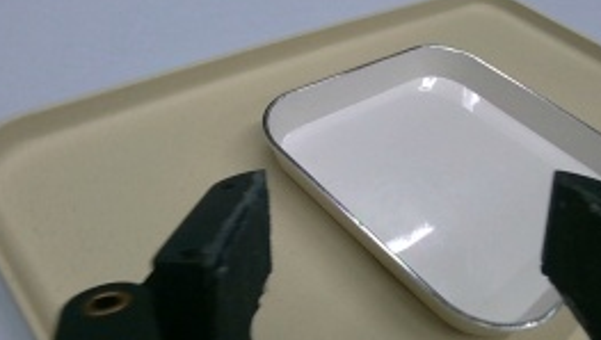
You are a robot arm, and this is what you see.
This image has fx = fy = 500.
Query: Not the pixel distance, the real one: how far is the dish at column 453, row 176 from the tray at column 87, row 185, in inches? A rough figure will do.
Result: About 6 in.
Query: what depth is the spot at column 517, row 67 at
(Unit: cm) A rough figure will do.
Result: About 32 cm.
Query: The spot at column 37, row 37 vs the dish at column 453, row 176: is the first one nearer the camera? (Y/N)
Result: N.
